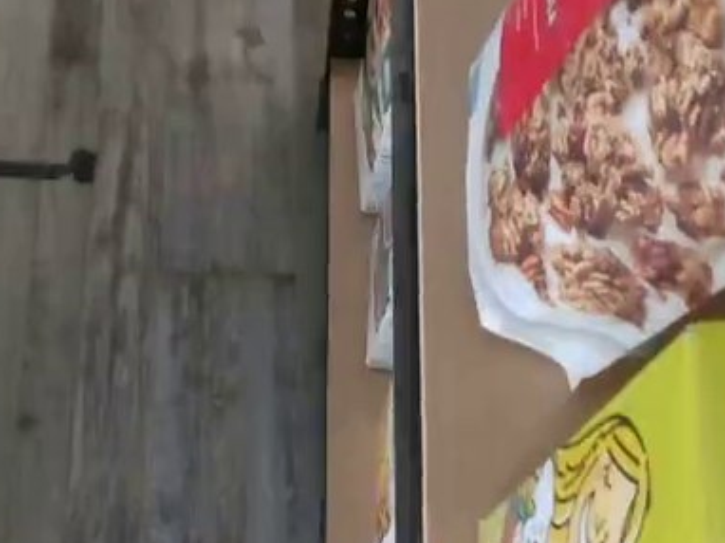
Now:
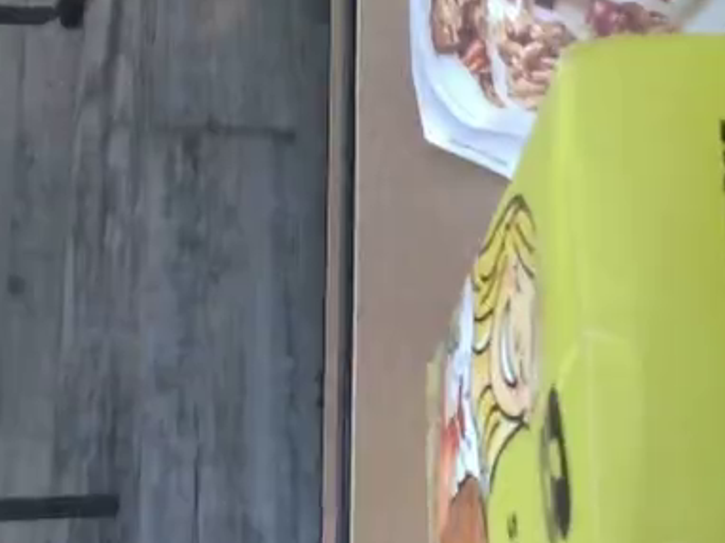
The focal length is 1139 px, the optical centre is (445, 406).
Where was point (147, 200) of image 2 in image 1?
[153, 340]
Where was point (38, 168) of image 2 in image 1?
[50, 311]
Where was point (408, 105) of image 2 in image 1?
[464, 295]
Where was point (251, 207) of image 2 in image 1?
[252, 346]
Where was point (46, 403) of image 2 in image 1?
[54, 536]
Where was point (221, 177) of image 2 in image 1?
[224, 318]
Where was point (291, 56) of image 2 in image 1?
[289, 205]
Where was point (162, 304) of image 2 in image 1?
[167, 438]
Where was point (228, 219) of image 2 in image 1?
[231, 357]
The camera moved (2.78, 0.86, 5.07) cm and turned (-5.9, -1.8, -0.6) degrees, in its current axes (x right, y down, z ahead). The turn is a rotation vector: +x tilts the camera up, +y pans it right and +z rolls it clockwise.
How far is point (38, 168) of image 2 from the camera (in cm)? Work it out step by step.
In image 1: (50, 311)
Lens distortion: small
Without the rotation = (50, 311) rotated by (5.9, 1.8, 0.6) degrees = (86, 189)
Parallax in x = 86 - 38 = 48 px
Pixels from centre = 86 - 445 = -359 px
Depth = (focal length × move right - pixels from centre × move ahead) / parallax = (1139 × 2.78 - (-359) × 5.07) / 48 = (3166.42 - (-1820.13)) / 48 = 4986.55 / 48 = 103.9 cm
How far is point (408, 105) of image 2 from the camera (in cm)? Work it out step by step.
In image 1: (464, 295)
Lens distortion: small
Without the rotation = (464, 295) rotated by (5.9, 1.8, 0.6) degrees = (502, 175)
Parallax in x = 502 - 408 = 94 px
Pixels from centre = 502 - 445 = 57 px
Depth = (focal length × move right - pixels from centre × move ahead) / parallax = (1139 × 2.78 - 57 × 5.07) / 94 = (3166.42 - 288.99) / 94 = 2877.43 / 94 = 30.6 cm
